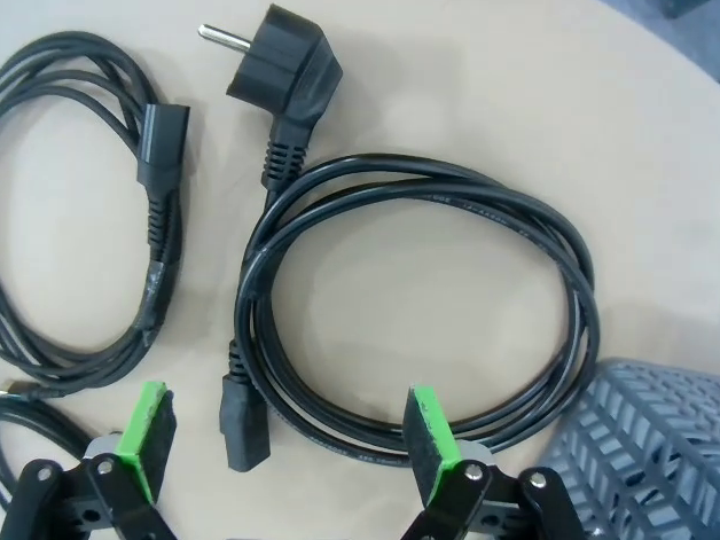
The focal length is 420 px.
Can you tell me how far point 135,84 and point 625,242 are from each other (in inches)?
9.00

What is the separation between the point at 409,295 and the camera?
0.586ft

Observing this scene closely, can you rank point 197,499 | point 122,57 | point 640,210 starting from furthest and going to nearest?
point 197,499
point 640,210
point 122,57

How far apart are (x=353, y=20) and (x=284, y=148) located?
61mm

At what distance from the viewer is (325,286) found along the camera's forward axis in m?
0.177

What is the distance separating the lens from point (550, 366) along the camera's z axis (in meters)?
0.187

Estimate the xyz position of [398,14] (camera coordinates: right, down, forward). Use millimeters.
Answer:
(16, -104, 148)

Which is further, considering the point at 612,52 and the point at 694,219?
the point at 694,219

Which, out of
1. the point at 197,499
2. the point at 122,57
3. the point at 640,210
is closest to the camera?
the point at 122,57

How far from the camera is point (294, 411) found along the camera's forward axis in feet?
0.580

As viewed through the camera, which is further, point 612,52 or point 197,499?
point 197,499

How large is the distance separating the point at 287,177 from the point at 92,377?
13.6 cm

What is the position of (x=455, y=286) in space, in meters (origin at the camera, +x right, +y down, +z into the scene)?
(0.041, 0.007, 0.178)

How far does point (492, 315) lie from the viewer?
0.182 m

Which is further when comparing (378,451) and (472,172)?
(378,451)

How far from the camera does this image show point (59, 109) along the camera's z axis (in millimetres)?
152

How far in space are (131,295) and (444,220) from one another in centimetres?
14.6

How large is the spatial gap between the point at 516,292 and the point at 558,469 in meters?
0.100

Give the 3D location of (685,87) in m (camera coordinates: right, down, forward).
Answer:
(0.166, -0.095, 0.152)

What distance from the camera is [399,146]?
0.533 feet

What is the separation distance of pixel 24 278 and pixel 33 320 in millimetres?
24

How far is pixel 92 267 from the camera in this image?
0.567 ft

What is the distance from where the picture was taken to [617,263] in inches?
6.93
